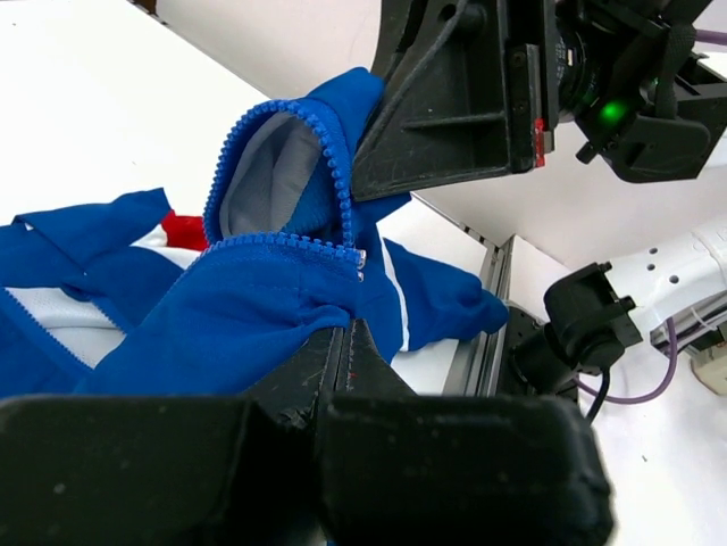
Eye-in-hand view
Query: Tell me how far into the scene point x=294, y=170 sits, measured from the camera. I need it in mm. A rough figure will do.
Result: approximately 153 mm
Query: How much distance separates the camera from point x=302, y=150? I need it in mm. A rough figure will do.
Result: approximately 150 mm
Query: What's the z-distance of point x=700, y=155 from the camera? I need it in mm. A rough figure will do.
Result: approximately 266 mm
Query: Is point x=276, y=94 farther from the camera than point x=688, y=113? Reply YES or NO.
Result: YES
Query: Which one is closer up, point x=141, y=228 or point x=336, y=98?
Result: point x=336, y=98
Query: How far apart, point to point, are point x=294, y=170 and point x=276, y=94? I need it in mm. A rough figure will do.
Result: approximately 690 mm
